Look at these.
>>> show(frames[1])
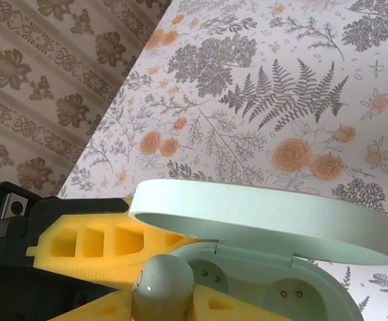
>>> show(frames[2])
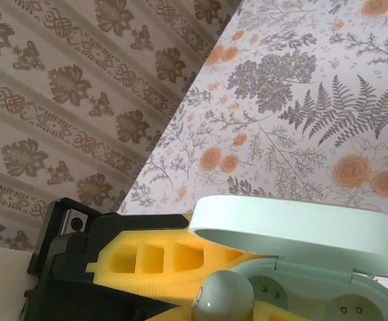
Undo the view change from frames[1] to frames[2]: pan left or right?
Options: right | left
right
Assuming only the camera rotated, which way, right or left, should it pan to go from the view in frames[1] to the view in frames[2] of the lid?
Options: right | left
left
